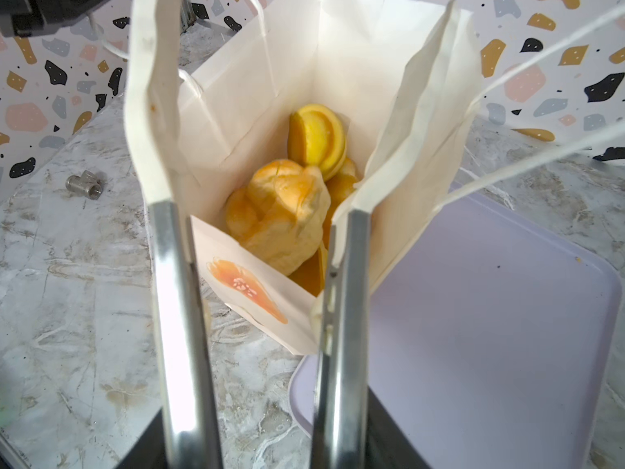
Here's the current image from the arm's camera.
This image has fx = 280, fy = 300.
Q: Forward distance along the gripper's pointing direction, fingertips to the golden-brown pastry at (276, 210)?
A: 5.2 inches
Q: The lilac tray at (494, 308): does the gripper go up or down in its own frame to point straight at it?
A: down
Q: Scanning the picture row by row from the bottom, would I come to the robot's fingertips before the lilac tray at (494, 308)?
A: yes
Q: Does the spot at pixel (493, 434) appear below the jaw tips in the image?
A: yes
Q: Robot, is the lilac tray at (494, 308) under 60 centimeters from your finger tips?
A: yes
